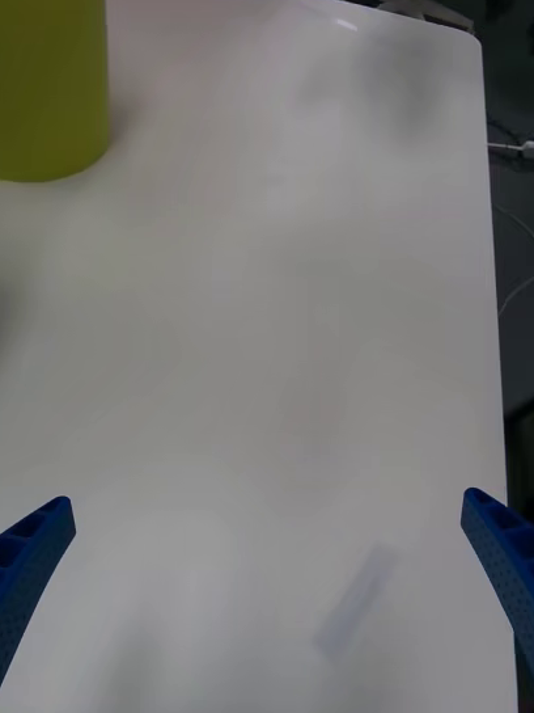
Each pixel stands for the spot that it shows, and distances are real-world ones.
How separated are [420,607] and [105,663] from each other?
0.205 metres

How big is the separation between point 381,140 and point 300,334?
0.316 meters

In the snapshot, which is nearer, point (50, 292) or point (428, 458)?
point (428, 458)

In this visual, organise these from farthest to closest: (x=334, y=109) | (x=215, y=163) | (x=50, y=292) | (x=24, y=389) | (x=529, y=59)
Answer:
(x=529, y=59)
(x=334, y=109)
(x=215, y=163)
(x=50, y=292)
(x=24, y=389)

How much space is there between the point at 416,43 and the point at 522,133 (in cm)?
169.4

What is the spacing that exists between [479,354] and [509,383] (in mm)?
1204

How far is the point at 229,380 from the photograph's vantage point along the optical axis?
0.416 meters

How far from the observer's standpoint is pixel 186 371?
16.36 inches

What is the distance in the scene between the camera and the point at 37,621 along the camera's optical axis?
31.0 cm

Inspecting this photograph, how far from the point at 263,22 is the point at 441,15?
2129mm

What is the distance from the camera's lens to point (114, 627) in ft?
1.028

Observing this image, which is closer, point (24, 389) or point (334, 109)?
point (24, 389)

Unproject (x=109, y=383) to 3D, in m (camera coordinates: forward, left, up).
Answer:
(0.401, 0.123, -0.021)

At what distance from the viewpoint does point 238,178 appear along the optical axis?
0.551 metres

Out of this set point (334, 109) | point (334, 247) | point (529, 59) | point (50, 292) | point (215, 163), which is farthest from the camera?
point (529, 59)

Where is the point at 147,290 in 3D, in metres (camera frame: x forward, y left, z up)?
(0.455, 0.105, 0.058)

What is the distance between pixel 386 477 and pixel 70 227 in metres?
0.361

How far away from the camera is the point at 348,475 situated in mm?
386

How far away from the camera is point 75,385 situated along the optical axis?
1.300ft

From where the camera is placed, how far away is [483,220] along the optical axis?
1.859 ft

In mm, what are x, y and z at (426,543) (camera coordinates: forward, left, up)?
(366, -115, -135)

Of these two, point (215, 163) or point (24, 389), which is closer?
point (24, 389)

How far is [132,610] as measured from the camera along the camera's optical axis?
1.048ft
